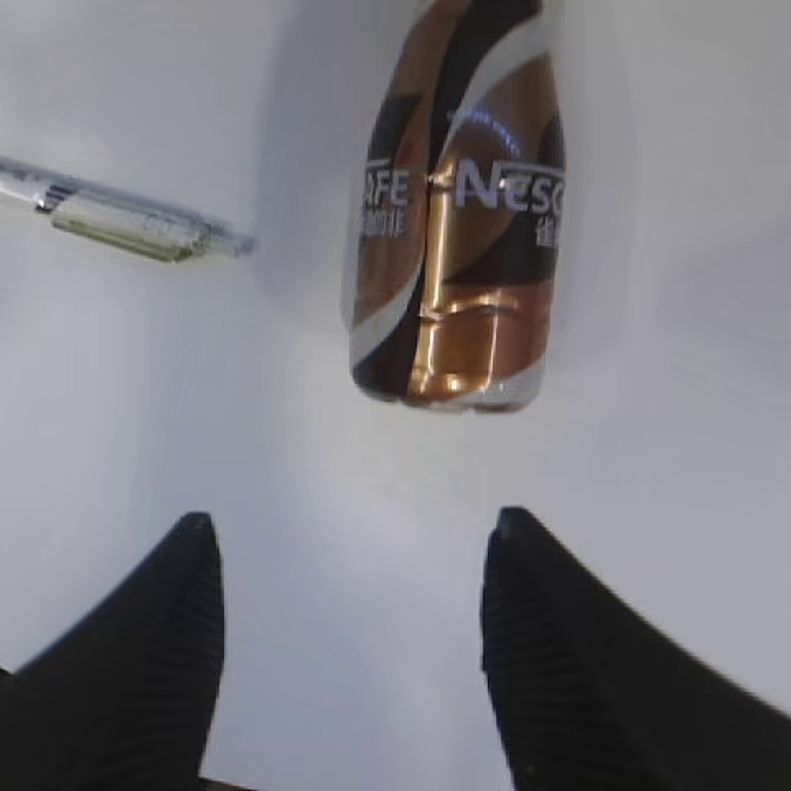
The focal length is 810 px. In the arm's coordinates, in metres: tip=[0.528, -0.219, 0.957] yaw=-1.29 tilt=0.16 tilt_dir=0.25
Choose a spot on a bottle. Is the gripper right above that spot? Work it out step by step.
Bottle: pixel (462, 201)
Going straight down, the gripper lands at: (338, 317)
Error right in the image ≈ 0.032 m
Error up in the image ≈ 0.042 m
Image right, in the arm's axes = (cos(yaw), sin(yaw)) = (cos(-1.29), sin(-1.29)) = (0.277, -0.961)
Image up, in the arm's axes = (-sin(yaw), cos(yaw)) = (0.961, 0.277)
Move = error right × image right + error up × image up = 0.032 × (0.277, -0.961) + 0.042 × (0.961, 0.277) = (0.049, -0.019) m
New position = tip + move = (0.528, -0.219) + (0.049, -0.019) = (0.577, -0.238) m
Length of the move = √(0.049² + (-0.019)²) = 0.053 m
Lined up (within 0.02 m)? 0.053 ≥ 0.02, so no
